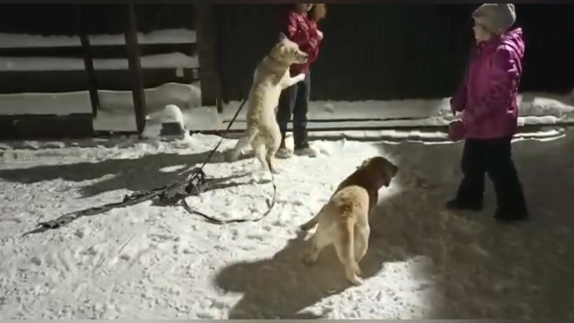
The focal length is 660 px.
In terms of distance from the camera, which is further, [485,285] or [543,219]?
[543,219]

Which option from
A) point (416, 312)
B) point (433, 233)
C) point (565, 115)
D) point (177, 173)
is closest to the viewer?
point (416, 312)

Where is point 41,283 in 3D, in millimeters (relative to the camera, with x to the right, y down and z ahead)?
(-623, 308, 1681)

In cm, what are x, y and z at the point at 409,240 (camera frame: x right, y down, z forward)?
(34, 22, 185)

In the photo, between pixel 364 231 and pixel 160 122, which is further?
pixel 160 122

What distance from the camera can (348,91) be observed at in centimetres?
291

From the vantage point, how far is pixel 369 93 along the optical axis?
2.92 m

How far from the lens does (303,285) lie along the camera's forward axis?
5.38ft

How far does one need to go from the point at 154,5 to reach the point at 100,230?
1129mm

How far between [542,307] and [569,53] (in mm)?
1690

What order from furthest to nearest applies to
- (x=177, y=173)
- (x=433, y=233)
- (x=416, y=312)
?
(x=177, y=173)
(x=433, y=233)
(x=416, y=312)

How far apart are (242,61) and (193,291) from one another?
1.39 metres

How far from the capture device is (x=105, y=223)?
77.2 inches

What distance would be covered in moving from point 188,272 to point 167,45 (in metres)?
1.29

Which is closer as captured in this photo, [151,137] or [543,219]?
[543,219]

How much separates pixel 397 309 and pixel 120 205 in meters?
0.95

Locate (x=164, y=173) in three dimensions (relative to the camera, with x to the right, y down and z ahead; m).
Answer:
(-0.43, 0.04, 2.32)

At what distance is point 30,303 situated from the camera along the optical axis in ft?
5.24

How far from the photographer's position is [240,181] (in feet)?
7.30

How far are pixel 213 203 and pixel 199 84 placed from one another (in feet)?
2.77

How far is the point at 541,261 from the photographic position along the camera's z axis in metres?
1.75

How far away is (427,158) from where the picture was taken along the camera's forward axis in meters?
2.39

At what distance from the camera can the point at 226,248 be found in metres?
1.82
